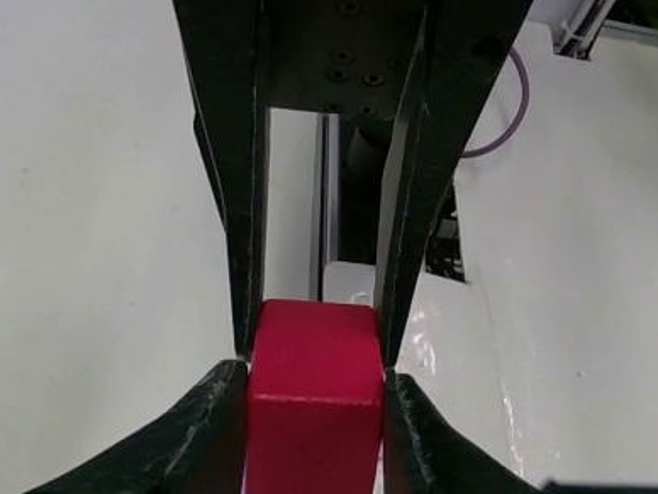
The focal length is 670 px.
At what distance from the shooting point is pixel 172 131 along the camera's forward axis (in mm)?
635

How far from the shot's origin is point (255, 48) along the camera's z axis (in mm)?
142

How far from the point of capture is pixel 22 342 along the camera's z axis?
48.3cm

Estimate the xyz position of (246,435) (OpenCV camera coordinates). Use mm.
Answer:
(-18, 40, 140)

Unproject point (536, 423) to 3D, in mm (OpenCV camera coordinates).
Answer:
(168, 143, 524)

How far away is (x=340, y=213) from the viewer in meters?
0.601

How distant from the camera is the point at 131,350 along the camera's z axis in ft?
1.624

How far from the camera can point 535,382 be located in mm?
547

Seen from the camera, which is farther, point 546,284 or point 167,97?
point 167,97

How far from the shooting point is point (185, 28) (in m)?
0.138

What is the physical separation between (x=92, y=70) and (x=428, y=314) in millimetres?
401

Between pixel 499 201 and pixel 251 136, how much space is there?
1.798ft

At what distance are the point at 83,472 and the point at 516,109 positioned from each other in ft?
2.381

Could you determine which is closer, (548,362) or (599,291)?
(548,362)

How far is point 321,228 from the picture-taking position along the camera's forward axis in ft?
1.968

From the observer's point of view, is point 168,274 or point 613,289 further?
point 613,289

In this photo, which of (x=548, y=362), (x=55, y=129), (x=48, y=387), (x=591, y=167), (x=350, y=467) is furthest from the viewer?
(x=591, y=167)

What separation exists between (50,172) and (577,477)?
1.649 ft

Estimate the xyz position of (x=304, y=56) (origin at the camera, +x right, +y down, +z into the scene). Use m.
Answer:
(-0.006, -0.050, 0.181)

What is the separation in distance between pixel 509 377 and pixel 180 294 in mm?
278

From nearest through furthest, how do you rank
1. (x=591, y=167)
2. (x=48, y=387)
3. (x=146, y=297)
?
1. (x=48, y=387)
2. (x=146, y=297)
3. (x=591, y=167)

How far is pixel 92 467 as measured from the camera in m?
0.088
